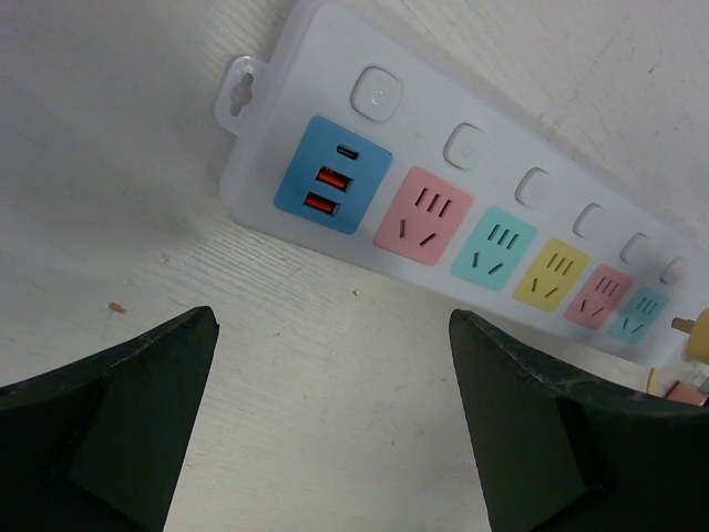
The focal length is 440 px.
Input: Is the gap between the gripper fingertips and the white power strip at most 11 cm, measured in a straight line?
Output: yes
Input: Does the yellow plug have to be shifted right or left in the frame to come in line with the gripper?
Output: left
Input: Looking from the white power strip in the image, is the yellow plug up or down?
Output: down
